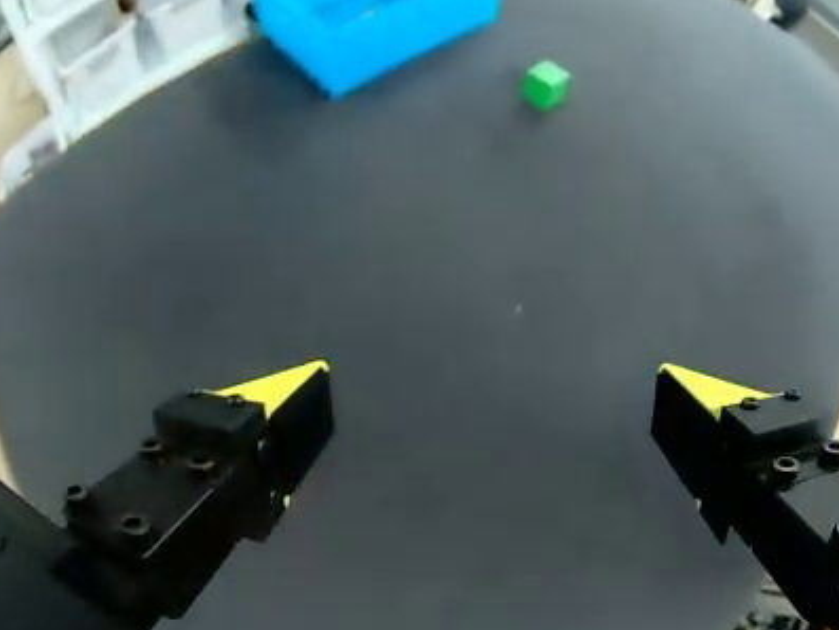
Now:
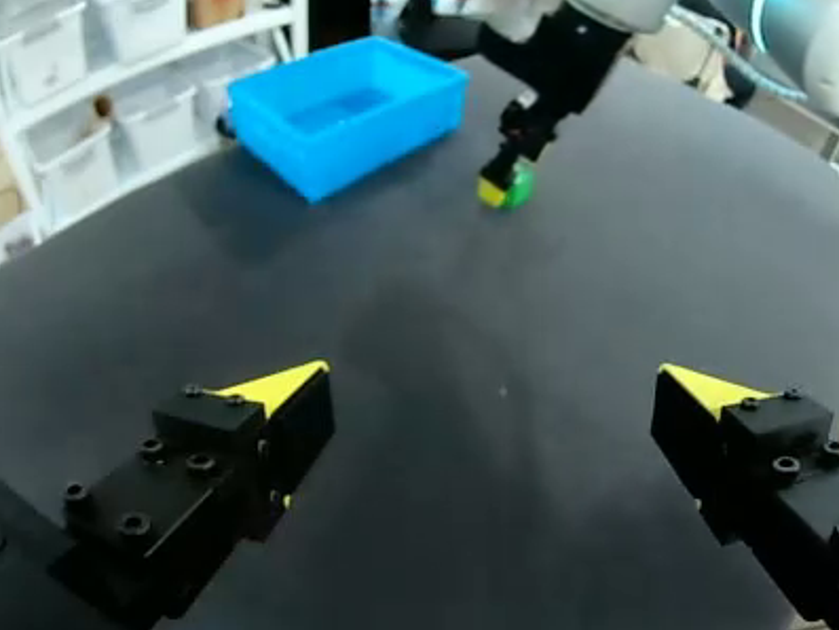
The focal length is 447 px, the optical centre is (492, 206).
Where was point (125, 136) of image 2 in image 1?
[150, 29]
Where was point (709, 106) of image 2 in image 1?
[754, 26]
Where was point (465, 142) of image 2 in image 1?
[499, 37]
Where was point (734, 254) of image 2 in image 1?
[768, 187]
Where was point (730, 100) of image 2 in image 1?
[777, 20]
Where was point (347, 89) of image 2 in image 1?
out of view
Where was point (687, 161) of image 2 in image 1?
[731, 81]
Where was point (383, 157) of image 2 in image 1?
[412, 50]
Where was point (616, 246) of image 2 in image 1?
[649, 162]
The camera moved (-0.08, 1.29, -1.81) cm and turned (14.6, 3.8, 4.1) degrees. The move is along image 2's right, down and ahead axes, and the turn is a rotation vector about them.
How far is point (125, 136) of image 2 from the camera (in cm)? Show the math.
Same point in image 1: (150, 29)
Lens distortion: too large to triangulate
Depth by eye: about 110.2 cm
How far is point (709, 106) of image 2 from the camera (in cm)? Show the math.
Same point in image 1: (754, 26)
Lens distortion: too large to triangulate
Depth by eye: about 77.3 cm
